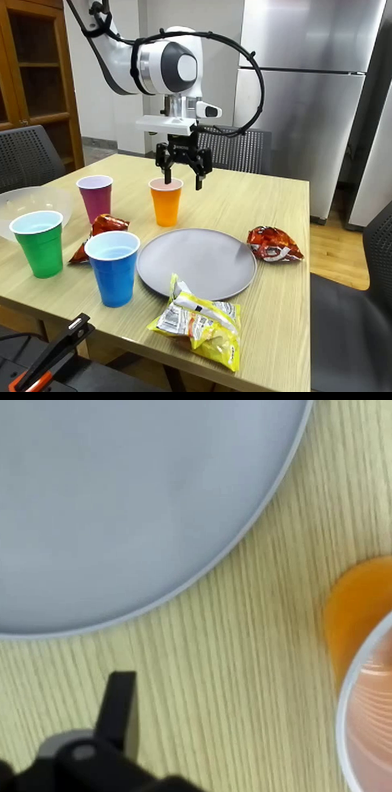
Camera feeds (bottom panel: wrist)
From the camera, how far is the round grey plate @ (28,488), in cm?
27.1
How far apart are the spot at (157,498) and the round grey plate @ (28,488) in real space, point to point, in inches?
2.3
